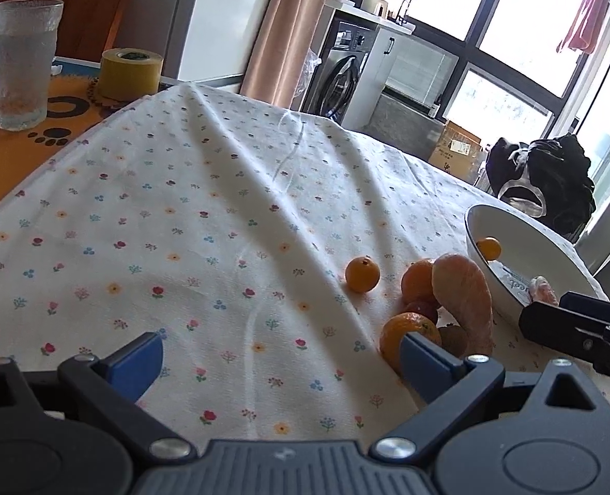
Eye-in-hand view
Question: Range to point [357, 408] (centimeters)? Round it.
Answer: 20 cm.

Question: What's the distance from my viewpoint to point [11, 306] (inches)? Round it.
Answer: Its depth is about 6 in.

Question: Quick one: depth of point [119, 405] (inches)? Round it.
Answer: It's about 3 in away.

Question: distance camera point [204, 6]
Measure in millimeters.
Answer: Close to 794 mm.

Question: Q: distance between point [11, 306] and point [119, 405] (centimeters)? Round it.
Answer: My estimate is 15 cm.

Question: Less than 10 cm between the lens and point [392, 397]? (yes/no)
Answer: no

